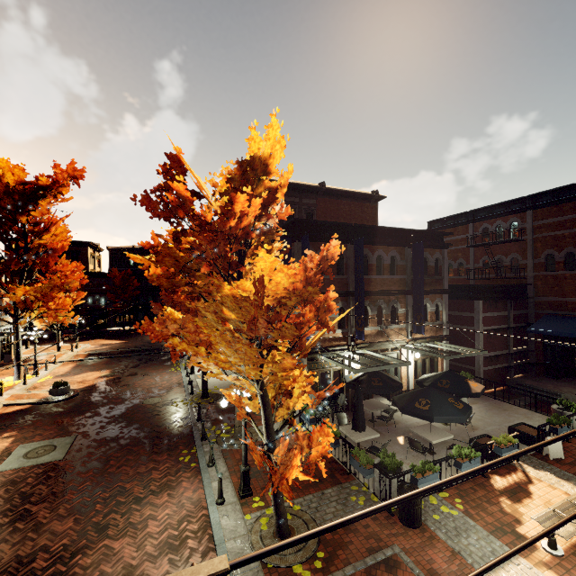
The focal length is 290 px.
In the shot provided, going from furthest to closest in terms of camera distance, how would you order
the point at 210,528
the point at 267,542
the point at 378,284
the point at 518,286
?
1. the point at 518,286
2. the point at 378,284
3. the point at 210,528
4. the point at 267,542

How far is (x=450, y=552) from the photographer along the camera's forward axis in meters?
7.07

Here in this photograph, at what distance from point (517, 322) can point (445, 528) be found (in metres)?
16.6

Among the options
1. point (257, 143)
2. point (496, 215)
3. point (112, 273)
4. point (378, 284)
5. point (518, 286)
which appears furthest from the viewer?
point (112, 273)

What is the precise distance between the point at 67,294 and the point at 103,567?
32842mm

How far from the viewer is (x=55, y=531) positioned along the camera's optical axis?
7961 millimetres

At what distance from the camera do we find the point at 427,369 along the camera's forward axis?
17.6m

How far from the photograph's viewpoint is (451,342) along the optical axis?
1942cm

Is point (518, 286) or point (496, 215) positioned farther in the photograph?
point (496, 215)

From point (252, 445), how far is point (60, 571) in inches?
233

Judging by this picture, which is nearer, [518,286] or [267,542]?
[267,542]

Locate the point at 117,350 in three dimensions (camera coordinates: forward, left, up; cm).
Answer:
(3191, 1889, -693)

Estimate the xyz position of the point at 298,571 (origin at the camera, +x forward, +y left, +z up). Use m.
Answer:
(6.59, -0.24, -6.49)

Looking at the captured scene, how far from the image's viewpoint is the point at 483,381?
17859 millimetres

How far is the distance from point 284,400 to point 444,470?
6613mm

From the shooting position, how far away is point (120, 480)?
10078 millimetres

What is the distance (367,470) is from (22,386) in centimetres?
2338

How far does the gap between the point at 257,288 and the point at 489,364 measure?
18719 millimetres

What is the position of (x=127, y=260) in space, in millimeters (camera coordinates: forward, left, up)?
(51719, 28849, 4929)

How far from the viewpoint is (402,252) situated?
656 inches

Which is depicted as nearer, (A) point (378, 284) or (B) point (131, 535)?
(B) point (131, 535)

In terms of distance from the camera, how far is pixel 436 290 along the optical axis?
57.3ft

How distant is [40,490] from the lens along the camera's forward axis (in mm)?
9625
